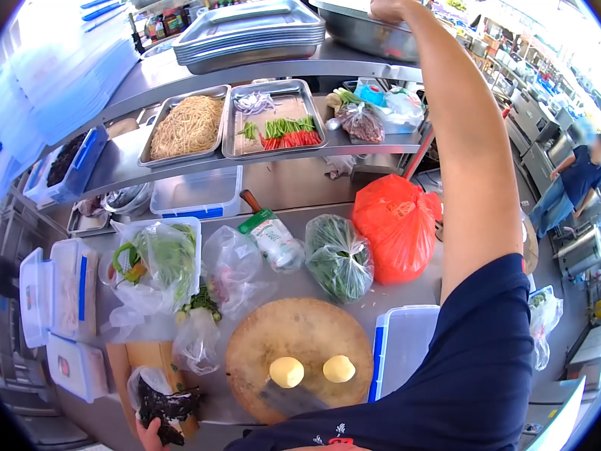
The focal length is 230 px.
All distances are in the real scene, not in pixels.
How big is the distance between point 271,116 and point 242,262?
479 millimetres

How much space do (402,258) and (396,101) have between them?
45.7 cm

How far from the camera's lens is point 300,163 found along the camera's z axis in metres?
1.348

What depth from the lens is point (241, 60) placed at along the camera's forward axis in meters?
0.342

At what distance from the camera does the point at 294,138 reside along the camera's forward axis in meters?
0.607

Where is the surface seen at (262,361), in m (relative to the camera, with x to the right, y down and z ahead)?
(-0.104, 0.374, 0.553)

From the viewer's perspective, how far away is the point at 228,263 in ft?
2.267

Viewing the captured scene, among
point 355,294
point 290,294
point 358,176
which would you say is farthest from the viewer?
point 358,176

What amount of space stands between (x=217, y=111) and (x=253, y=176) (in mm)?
476

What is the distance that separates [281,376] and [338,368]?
142mm

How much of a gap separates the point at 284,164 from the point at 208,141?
2.085ft

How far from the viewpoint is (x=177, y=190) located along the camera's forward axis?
3.105 ft

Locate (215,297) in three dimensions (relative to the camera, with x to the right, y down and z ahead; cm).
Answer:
(-28.5, 24.1, 71.3)

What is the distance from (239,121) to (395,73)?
49.5 cm

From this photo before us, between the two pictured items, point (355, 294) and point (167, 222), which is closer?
point (355, 294)

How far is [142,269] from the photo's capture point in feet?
2.276

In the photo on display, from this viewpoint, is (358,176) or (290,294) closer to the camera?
(290,294)

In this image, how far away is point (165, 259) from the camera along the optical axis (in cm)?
59.1

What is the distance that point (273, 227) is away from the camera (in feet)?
2.617

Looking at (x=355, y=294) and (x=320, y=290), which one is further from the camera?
(x=320, y=290)

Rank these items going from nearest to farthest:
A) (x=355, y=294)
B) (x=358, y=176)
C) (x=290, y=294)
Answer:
1. (x=355, y=294)
2. (x=290, y=294)
3. (x=358, y=176)

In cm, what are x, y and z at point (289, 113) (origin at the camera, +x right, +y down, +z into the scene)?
(-3.8, -37.3, 70.7)

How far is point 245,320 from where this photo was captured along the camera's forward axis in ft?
1.972
